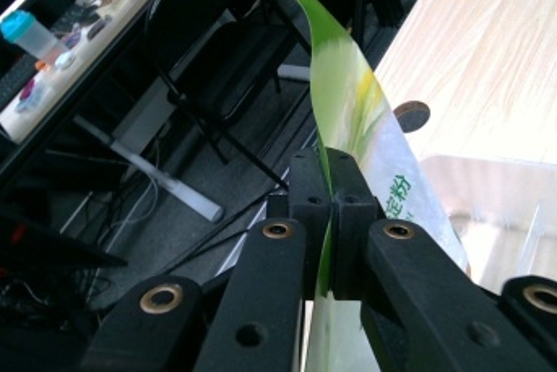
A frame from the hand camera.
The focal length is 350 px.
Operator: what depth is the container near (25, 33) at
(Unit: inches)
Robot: 37.1 in
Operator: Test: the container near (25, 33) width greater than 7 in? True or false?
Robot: false
